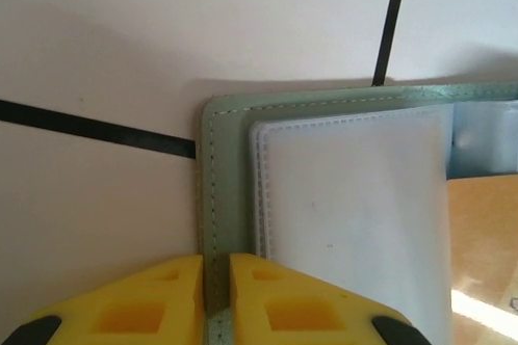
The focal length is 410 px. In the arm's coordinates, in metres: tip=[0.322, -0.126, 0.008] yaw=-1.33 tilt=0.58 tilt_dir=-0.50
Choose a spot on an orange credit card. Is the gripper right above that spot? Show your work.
Orange credit card: at (495, 238)
Where the gripper would land: (216, 271)
Offset right in the picture ≈ 0.077 m
Offset up in the picture ≈ 0.001 m
Picture right, in the arm's axes = (cos(yaw), sin(yaw)) = (cos(-1.33), sin(-1.33)) = (0.238, -0.971)
Picture up, in the arm's axes = (-sin(yaw), cos(yaw)) = (0.971, 0.238)
Move = offset right · picture right + offset up · picture up = 0.077 · (0.238, -0.971) + 0.001 · (0.971, 0.238) = (0.019, -0.075) m
Target = tip + move = (0.322, -0.126) + (0.019, -0.075) = (0.341, -0.201) m
Length of the move = √(0.019² + (-0.075)²) = 0.077 m
Lined up (within 0.02 m)? 0.077 ≥ 0.02, so no
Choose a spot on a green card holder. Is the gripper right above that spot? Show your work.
Green card holder: at (228, 183)
Where the gripper would land: (216, 271)
Offset right in the picture ≈ 0.002 m
Offset up in the picture ≈ 0.020 m
Picture right, in the arm's axes = (cos(yaw), sin(yaw)) = (cos(-1.33), sin(-1.33)) = (0.238, -0.971)
Picture up, in the arm's axes = (-sin(yaw), cos(yaw)) = (0.971, 0.238)
Move = offset right · picture right + offset up · picture up = 0.002 · (0.238, -0.971) + 0.020 · (0.971, 0.238) = (0.020, 0.003) m
Target = tip + move = (0.322, -0.126) + (0.020, 0.003) = (0.342, -0.123) m
Length of the move = √(0.020² + 0.003²) = 0.02022 m
Lined up (within 0.02 m)? 0.02022 ≥ 0.02, so no
